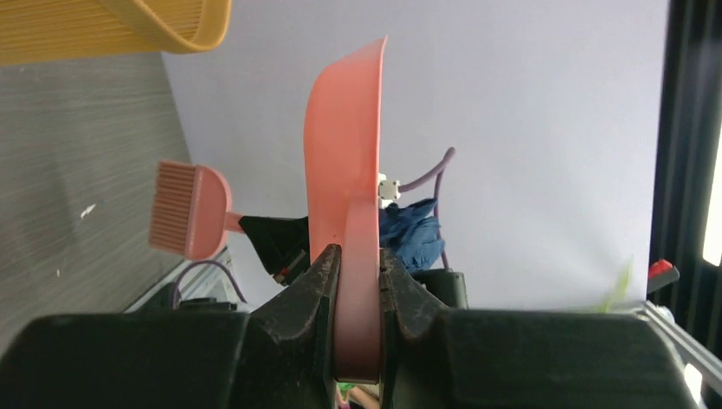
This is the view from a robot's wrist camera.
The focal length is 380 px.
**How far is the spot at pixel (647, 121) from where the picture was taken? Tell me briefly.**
The spot at pixel (647, 121) lies at roughly 71.6 centimeters from the camera.

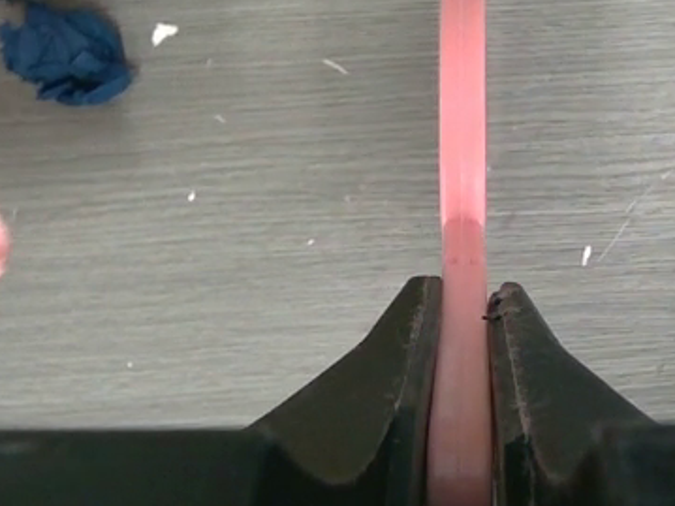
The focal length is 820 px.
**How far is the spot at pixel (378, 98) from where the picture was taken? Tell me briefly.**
The spot at pixel (378, 98) lies at roughly 31.1 centimeters from the camera.

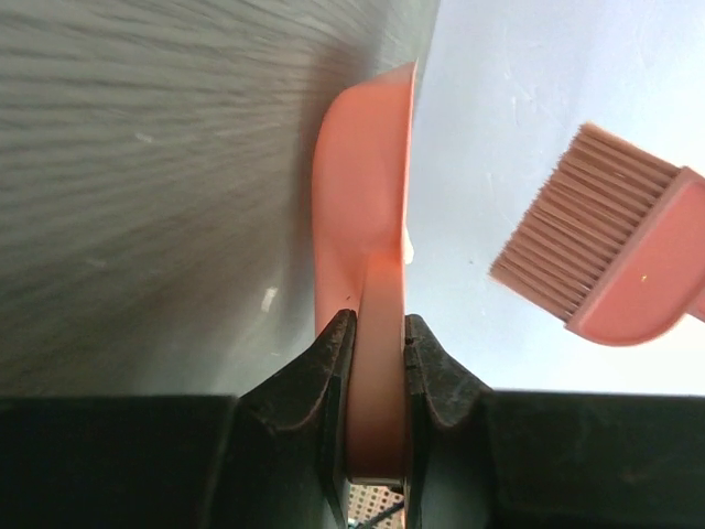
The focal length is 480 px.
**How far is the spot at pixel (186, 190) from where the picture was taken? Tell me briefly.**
The spot at pixel (186, 190) lies at roughly 9.6 centimeters from the camera.

